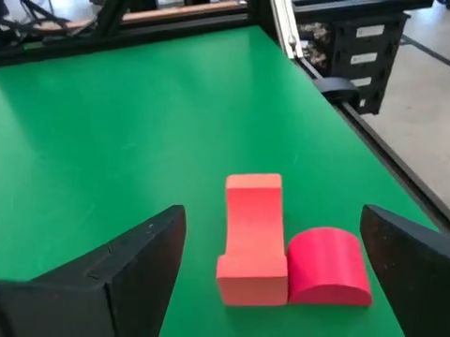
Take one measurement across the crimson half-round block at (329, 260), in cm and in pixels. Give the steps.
Physical size ≈ 3.5 cm
Opposite edges: (329, 227), (329, 303)
Size in pixels = 303 - 227 = 76 px
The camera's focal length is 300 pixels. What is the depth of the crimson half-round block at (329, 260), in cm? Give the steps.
Distance = focal length · physical size / size in pixels = 300 · 3.5 / 76 = 13.8 cm
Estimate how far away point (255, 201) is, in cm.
15.0
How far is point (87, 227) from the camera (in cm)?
18.6
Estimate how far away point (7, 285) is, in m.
0.038
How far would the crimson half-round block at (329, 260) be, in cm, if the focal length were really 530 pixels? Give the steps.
Distance = focal length · physical size / size in pixels = 530 · 3.5 / 76 = 24.4 cm
